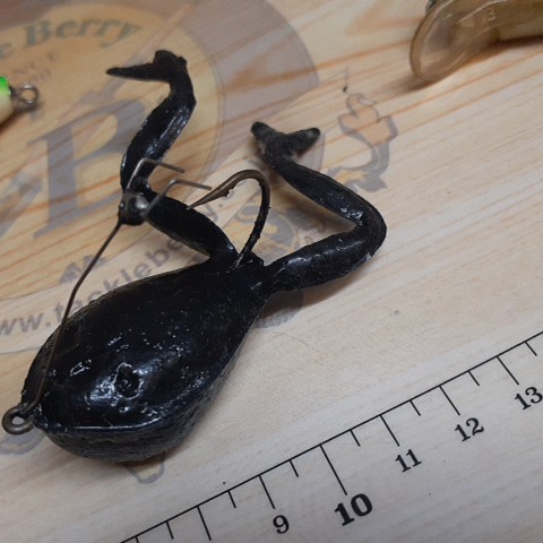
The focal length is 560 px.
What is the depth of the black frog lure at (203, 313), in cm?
9.5
